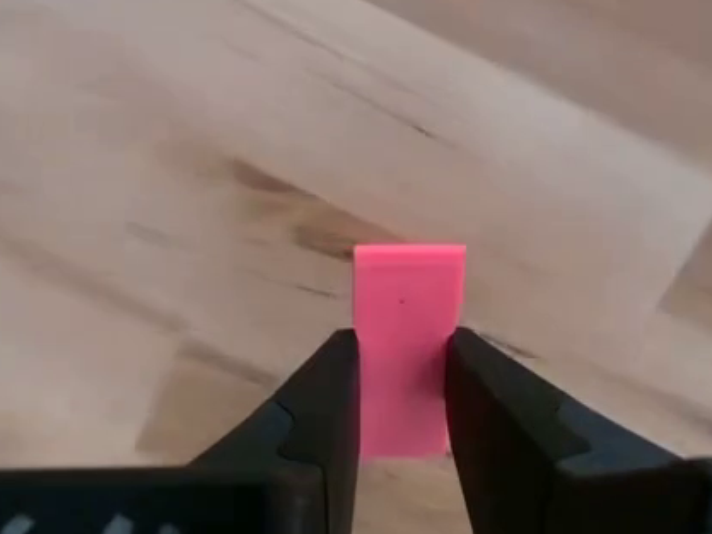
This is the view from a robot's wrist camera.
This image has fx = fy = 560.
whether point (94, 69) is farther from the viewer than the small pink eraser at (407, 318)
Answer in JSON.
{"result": true}
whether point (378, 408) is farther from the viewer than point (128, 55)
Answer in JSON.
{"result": false}
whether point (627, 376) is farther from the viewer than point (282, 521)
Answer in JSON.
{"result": true}
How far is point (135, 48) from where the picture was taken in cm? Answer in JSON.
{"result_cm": 13}
